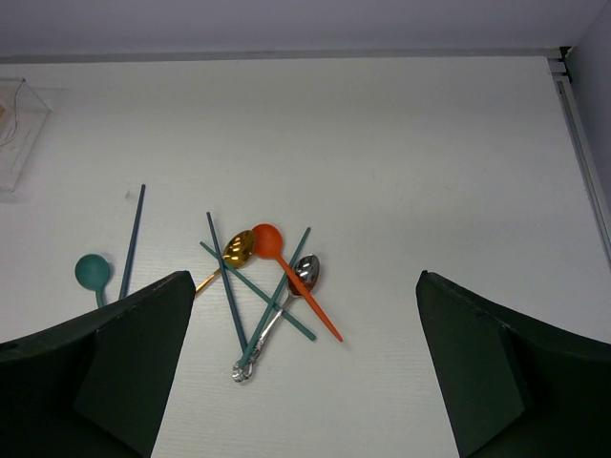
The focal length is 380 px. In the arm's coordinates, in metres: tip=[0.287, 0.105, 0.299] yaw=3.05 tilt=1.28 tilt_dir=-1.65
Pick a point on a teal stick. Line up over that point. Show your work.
Teal stick: at (246, 281)
Going straight down, the gripper lands at: (320, 356)
Gap right in the image ≈ -0.087 m
Gap up in the image ≈ 0.085 m
Image right, in the arm's axes = (cos(yaw), sin(yaw)) = (cos(3.05), sin(3.05)) = (-0.996, 0.091)
Image up, in the arm's axes = (-sin(yaw), cos(yaw)) = (-0.091, -0.996)
Move = gap right × image right + gap up × image up = -0.087 × (-0.996, 0.091) + 0.085 × (-0.091, -0.996) = (0.079, -0.093) m
Goal = tip + move = (0.287, 0.105) + (0.079, -0.093) = (0.366, 0.012) m
Distance to move = √(0.079² + (-0.093)²) = 0.122 m
Lined up before the move (within 0.02 m)? 0.122 ≥ 0.02, so no
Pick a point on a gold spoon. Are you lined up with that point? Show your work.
Gold spoon: at (239, 250)
Going straight down, the gripper lands at: (320, 356)
Gap right in the image ≈ -0.094 m
Gap up in the image ≈ 0.120 m
Image right, in the arm's axes = (cos(yaw), sin(yaw)) = (cos(3.05), sin(3.05)) = (-0.996, 0.091)
Image up, in the arm's axes = (-sin(yaw), cos(yaw)) = (-0.091, -0.996)
Move = gap right × image right + gap up × image up = -0.094 × (-0.996, 0.091) + 0.120 × (-0.091, -0.996) = (0.083, -0.128) m
Goal = tip + move = (0.287, 0.105) + (0.083, -0.128) = (0.370, -0.023) m
Distance to move = √(0.083² + (-0.128)²) = 0.153 m
Lined up (within 0.02 m)? 0.153 ≥ 0.02, so no
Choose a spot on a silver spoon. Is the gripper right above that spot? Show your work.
Silver spoon: at (306, 269)
Going straight down, the gripper lands at: (320, 356)
Gap right in the image ≈ -0.013 m
Gap up in the image ≈ 0.093 m
Image right, in the arm's axes = (cos(yaw), sin(yaw)) = (cos(3.05), sin(3.05)) = (-0.996, 0.091)
Image up, in the arm's axes = (-sin(yaw), cos(yaw)) = (-0.091, -0.996)
Move = gap right × image right + gap up × image up = -0.013 × (-0.996, 0.091) + 0.093 × (-0.091, -0.996) = (0.004, -0.094) m
Goal = tip + move = (0.287, 0.105) + (0.004, -0.094) = (0.291, 0.011) m
Distance to move = √(0.004² + (-0.094)²) = 0.094 m
Lined up (within 0.02 m)? 0.094 ≥ 0.02, so no
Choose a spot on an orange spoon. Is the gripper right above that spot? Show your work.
Orange spoon: at (268, 247)
Going straight down, the gripper lands at: (320, 356)
Gap right in the image ≈ -0.061 m
Gap up in the image ≈ 0.127 m
Image right, in the arm's axes = (cos(yaw), sin(yaw)) = (cos(3.05), sin(3.05)) = (-0.996, 0.091)
Image up, in the arm's axes = (-sin(yaw), cos(yaw)) = (-0.091, -0.996)
Move = gap right × image right + gap up × image up = -0.061 × (-0.996, 0.091) + 0.127 × (-0.091, -0.996) = (0.049, -0.132) m
Goal = tip + move = (0.287, 0.105) + (0.049, -0.132) = (0.336, -0.027) m
Distance to move = √(0.049² + (-0.132)²) = 0.141 m
Lined up (within 0.02 m)? 0.141 ≥ 0.02, so no
